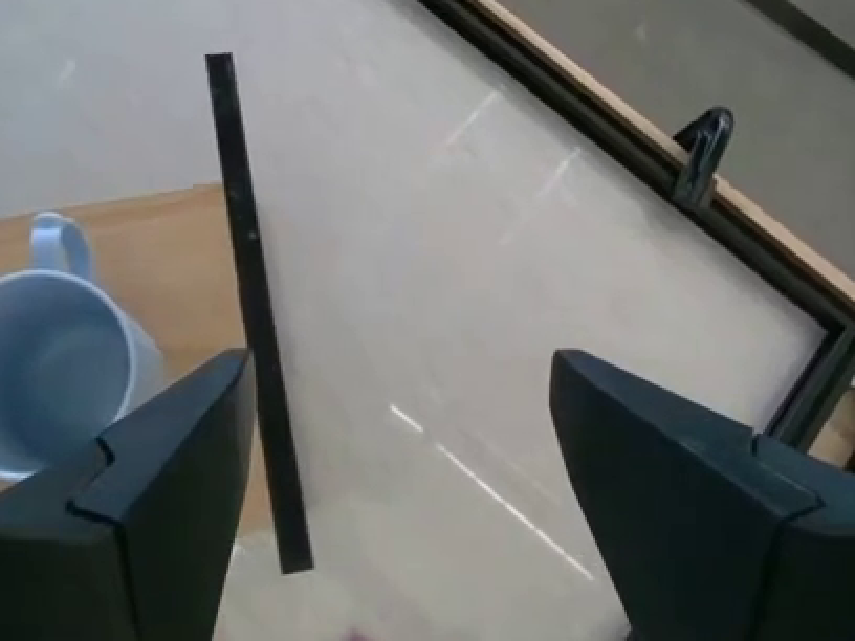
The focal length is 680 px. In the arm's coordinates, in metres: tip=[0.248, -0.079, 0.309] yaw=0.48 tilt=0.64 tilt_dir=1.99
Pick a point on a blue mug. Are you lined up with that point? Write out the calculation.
Blue mug: pixel (28, 380)
Spot straight below the gripper: (353, 441)
Offset right in the image ~ -0.176 m
Offset up in the image ~ 0.028 m
Image right, in the arm's axes = (cos(yaw), sin(yaw)) = (cos(0.48), sin(0.48)) = (0.887, 0.462)
Image up, in the arm's axes = (-sin(yaw), cos(yaw)) = (-0.462, 0.887)
Move = offset right * image right + offset up * image up = -0.176 * (0.887, 0.462) + 0.028 * (-0.462, 0.887) = (-0.169, -0.056) m
New position = tip + move = (0.248, -0.079) + (-0.169, -0.056) = (0.079, -0.135) m
Length of the move = sqrt((-0.169)**2 + (-0.056)**2) = 0.178 m
Lined up (within 0.02 m)? 0.178 >= 0.02, so no
